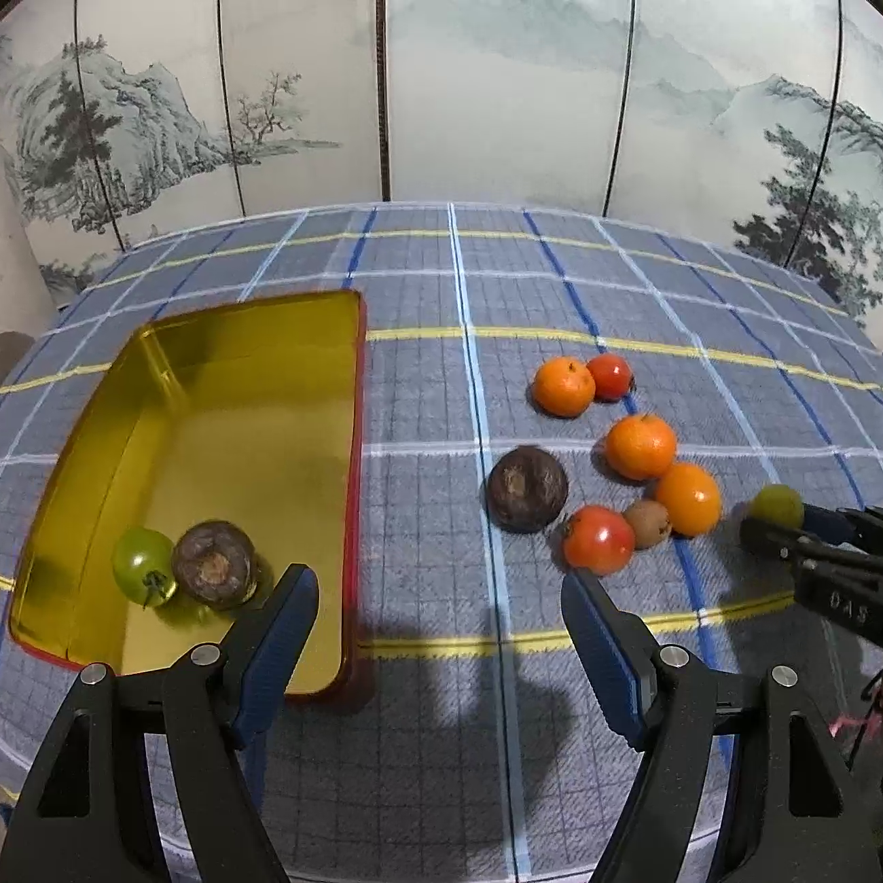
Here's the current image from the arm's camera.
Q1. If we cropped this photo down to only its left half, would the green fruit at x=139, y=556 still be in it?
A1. yes

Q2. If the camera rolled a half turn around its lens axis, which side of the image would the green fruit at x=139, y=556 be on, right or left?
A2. right

